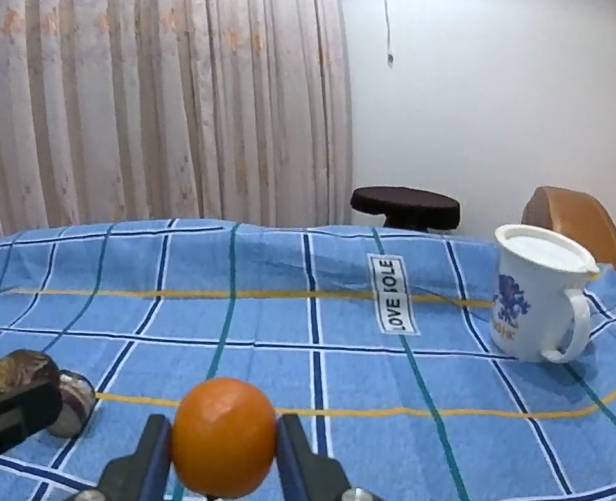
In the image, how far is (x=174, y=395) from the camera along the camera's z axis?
0.239 metres

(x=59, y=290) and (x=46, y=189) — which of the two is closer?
(x=59, y=290)

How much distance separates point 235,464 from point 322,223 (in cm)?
238.9

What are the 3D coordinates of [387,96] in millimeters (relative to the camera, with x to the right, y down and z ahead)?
(563, -1027, 2441)

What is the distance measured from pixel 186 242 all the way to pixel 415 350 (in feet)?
0.846

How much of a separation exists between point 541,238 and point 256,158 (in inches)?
65.24

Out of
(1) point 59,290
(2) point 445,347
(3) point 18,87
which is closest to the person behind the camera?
(2) point 445,347

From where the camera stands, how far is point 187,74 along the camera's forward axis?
1398mm

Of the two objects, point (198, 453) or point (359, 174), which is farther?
point (359, 174)

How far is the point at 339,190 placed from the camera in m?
2.567

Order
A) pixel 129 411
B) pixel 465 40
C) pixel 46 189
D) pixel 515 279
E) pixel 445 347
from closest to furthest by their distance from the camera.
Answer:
pixel 129 411, pixel 515 279, pixel 445 347, pixel 46 189, pixel 465 40

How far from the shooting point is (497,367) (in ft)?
0.961

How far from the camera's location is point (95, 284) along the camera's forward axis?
1.282ft

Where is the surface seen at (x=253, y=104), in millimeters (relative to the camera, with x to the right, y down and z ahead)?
(-226, -704, 1785)

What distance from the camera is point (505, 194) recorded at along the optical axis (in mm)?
2277

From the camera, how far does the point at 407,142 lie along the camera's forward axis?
2480mm

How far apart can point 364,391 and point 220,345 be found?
0.404 ft

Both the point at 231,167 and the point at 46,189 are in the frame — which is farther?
the point at 231,167

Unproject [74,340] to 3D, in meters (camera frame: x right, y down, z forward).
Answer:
(-0.206, 0.075, 0.298)

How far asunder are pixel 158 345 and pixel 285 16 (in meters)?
2.107

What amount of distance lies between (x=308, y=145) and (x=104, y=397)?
6.906ft

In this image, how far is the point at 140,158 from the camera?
1.329 metres

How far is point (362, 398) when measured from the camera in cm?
24.8
